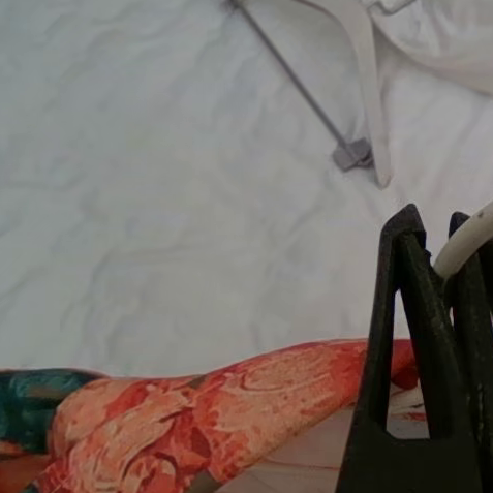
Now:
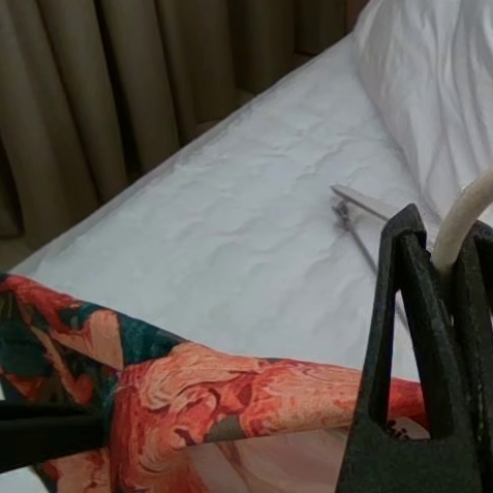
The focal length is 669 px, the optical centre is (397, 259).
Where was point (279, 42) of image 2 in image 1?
out of view
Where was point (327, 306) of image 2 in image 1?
[223, 87]
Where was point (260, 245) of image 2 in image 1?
[143, 31]
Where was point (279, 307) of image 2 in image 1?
[172, 93]
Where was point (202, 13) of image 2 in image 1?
out of view
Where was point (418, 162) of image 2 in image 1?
out of view
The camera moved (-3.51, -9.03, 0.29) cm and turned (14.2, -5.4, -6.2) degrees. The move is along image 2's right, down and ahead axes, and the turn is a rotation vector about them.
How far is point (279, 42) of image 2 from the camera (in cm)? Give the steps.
In image 1: out of view, so can't triangulate
Estimated depth: about 190.4 cm
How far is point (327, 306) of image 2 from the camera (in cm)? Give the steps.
In image 1: (223, 87)
Lens distortion: small
Without the rotation = (223, 87) rotated by (-14.2, 5.4, 6.2) degrees = (303, 244)
Shift in y = 244 - 306 = -62 px
Pixels from centre = 244 - 259 = -15 px
Depth = (focal length * move down - pixels from centre * move ahead) / shift = (669 * (-9.03) - (-15) * 0.29) / (-62) = (-6041.07 - (-4.35)) / (-62) = -6036.72 / (-62) = 97.4 cm
